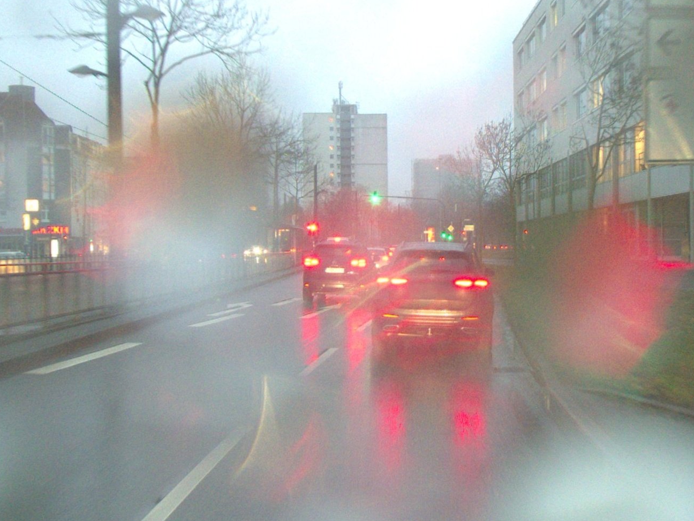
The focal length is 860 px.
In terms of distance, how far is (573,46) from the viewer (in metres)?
9.97

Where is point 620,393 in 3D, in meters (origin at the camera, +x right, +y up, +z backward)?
(3.05, -1.41, -9.50)

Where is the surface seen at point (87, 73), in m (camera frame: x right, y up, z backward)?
(-5.33, 3.67, -18.12)

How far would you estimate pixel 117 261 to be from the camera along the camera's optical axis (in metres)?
17.6

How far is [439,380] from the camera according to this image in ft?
40.0

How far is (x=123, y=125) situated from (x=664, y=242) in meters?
30.1

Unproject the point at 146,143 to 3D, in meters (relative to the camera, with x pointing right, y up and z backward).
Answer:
(-5.36, 2.98, -23.58)

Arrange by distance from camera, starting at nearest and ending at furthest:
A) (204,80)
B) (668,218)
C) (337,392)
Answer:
1. (337,392)
2. (204,80)
3. (668,218)

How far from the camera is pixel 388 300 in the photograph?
12.3m

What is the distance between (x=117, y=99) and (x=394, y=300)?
8856mm

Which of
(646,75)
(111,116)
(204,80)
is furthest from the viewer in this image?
(204,80)

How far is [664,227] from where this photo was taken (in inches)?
1606

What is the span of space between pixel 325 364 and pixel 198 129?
2651 centimetres

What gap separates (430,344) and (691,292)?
8712 millimetres

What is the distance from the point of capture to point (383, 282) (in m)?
15.2

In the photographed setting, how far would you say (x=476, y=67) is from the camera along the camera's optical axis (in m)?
10.3

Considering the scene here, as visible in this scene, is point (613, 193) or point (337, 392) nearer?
point (613, 193)

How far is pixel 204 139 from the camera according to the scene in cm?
3654

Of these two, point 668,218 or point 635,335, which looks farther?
point 668,218

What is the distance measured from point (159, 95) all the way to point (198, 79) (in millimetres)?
14216

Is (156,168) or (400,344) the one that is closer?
(400,344)

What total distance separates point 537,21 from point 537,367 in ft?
12.8

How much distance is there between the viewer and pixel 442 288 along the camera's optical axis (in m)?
12.3
